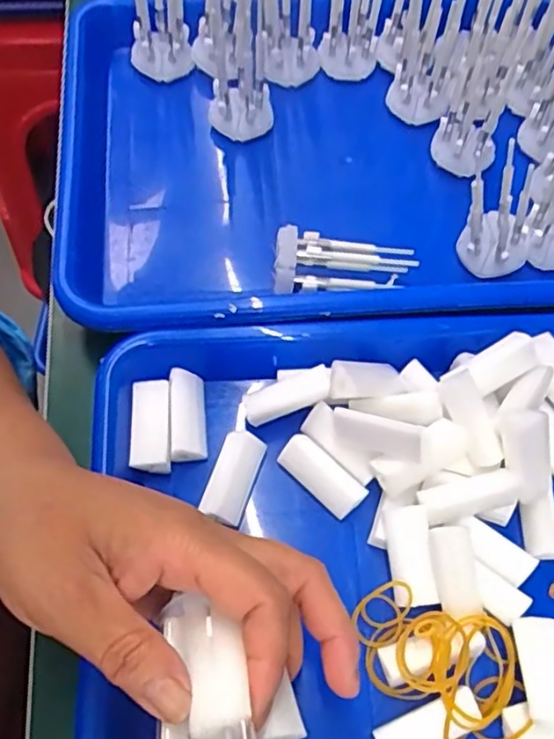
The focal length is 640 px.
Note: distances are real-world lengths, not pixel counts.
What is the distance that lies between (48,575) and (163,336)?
0.529ft

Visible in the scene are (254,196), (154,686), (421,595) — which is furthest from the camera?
(254,196)

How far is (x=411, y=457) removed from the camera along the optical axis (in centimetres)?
28.3

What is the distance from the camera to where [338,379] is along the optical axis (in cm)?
30.8

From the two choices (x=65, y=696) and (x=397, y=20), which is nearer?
(x=65, y=696)

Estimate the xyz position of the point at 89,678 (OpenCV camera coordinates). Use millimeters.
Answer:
(-78, 131, 253)

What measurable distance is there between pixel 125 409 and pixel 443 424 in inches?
6.32

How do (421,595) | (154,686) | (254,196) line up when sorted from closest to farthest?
(154,686) → (421,595) → (254,196)

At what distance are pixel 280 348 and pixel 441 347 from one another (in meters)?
0.085

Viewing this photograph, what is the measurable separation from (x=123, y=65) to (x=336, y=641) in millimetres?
404

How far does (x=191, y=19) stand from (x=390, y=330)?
0.821 feet

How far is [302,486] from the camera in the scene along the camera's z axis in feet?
1.038

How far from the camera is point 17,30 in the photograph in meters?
0.895

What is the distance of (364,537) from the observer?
0.999ft

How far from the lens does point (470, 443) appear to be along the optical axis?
0.301 meters

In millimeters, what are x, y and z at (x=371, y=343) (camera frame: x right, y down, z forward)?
(51, -10, 340)

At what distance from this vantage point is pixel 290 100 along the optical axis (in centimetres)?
44.8

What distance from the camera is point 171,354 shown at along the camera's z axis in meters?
0.335

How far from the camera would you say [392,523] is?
0.939 ft

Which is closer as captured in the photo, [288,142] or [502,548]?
[502,548]

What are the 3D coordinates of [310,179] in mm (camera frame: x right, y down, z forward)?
(23, -113, 418)

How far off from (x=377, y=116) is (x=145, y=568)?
349mm
